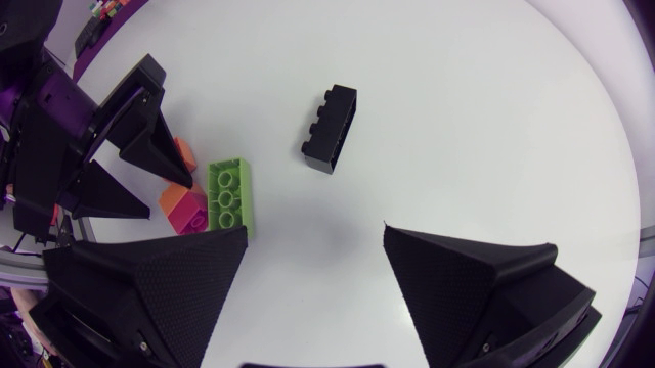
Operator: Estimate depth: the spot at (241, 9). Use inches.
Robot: around 10.5 in
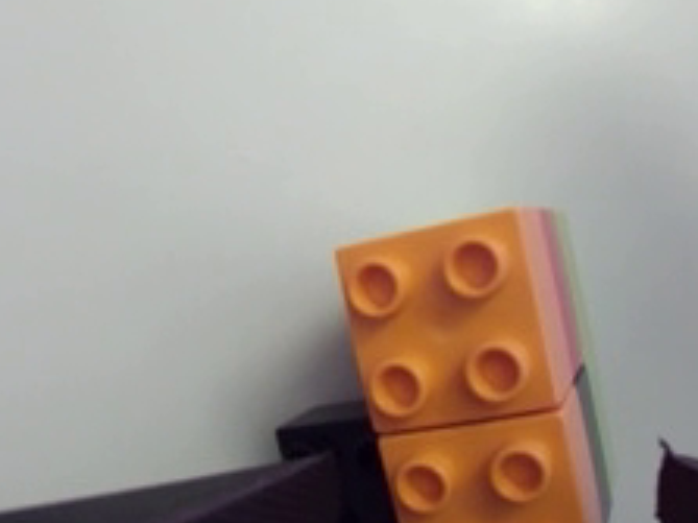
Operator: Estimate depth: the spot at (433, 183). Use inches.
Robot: around 6.6 in
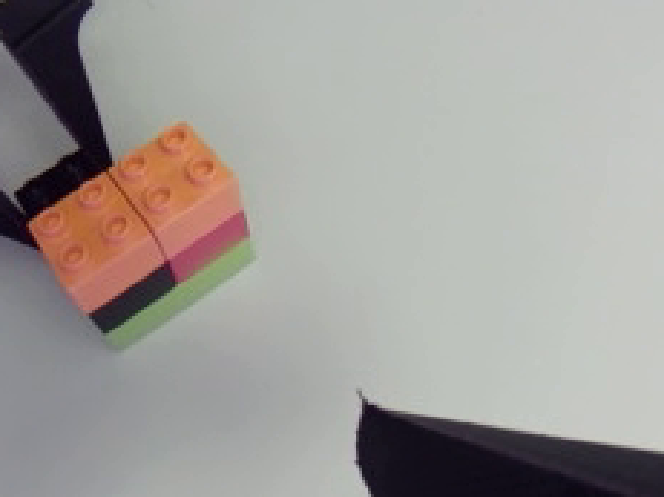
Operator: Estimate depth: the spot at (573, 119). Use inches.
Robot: around 11.2 in
